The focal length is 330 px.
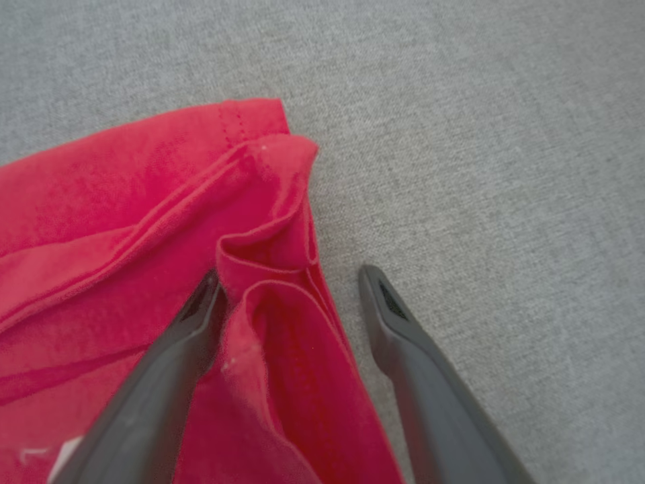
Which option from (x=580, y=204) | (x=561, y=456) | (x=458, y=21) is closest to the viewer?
(x=561, y=456)

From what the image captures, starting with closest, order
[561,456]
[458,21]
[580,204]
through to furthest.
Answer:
1. [561,456]
2. [580,204]
3. [458,21]

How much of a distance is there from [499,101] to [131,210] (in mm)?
131

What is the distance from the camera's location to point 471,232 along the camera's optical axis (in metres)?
0.108

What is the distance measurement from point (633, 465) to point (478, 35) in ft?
0.515

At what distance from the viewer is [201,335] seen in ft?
0.255

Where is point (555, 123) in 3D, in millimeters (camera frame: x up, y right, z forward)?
(42, 84, 123)

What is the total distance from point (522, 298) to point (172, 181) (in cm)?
11.4

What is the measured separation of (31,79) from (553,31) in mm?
203

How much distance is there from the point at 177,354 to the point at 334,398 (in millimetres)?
47

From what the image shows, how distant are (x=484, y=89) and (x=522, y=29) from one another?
3.7cm

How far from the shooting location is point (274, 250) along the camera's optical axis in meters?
0.096

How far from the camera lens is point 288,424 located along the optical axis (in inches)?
3.54

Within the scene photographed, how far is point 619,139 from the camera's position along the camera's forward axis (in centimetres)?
12.4

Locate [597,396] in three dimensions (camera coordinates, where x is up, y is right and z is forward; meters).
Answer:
(-0.047, 0.084, 0.098)

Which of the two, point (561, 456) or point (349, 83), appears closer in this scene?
point (561, 456)

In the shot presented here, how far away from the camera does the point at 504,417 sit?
9.5cm

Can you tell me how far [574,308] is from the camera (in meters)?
0.104

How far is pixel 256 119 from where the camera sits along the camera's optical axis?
0.107 meters

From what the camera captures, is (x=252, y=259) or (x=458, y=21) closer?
(x=252, y=259)

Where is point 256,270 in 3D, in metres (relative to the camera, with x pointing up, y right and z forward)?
(-0.008, -0.019, 0.091)

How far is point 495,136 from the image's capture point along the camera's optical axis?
0.391 ft
